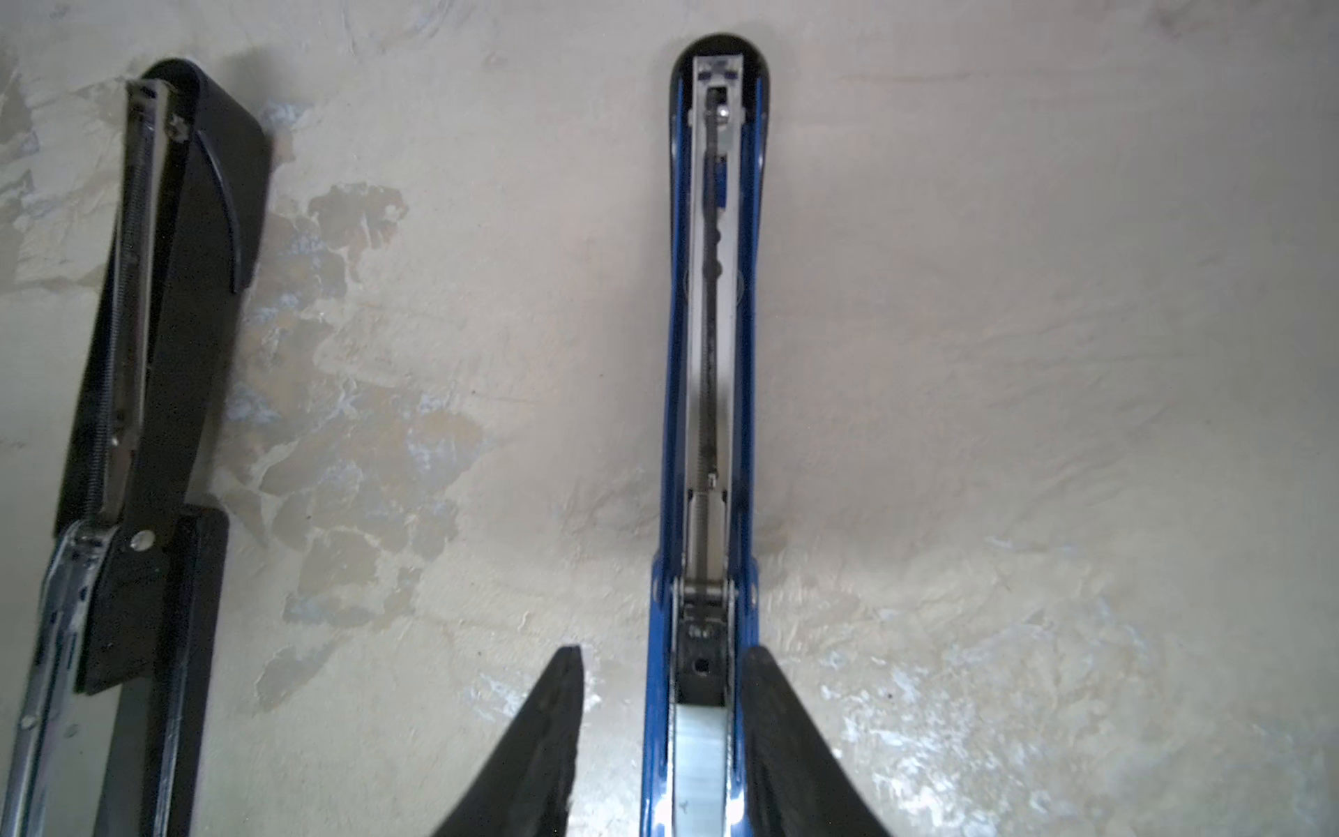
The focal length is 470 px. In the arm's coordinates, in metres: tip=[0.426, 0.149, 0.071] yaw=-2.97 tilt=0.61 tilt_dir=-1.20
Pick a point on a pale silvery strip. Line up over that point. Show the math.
Pale silvery strip: pixel (694, 762)
Going straight down, the gripper lands at: (671, 638)
Offset right in the picture ~ 0.005 m
Offset up in the picture ~ -0.028 m
Picture right, in the arm's axes = (cos(yaw), sin(yaw)) = (cos(-2.97), sin(-2.97)) = (-0.985, -0.171)
Picture up, in the arm's axes = (-sin(yaw), cos(yaw)) = (0.171, -0.985)
Move = offset right * picture right + offset up * picture up = 0.005 * (-0.985, -0.171) + (-0.028) * (0.171, -0.985) = (-0.010, 0.027) m
Goal = tip + move = (0.426, 0.149) + (-0.010, 0.027) = (0.416, 0.176) m
Length of the move = sqrt((-0.010)**2 + 0.027**2) = 0.029 m
Lined up already (within 0.02 m)? 0.029 >= 0.02, so no
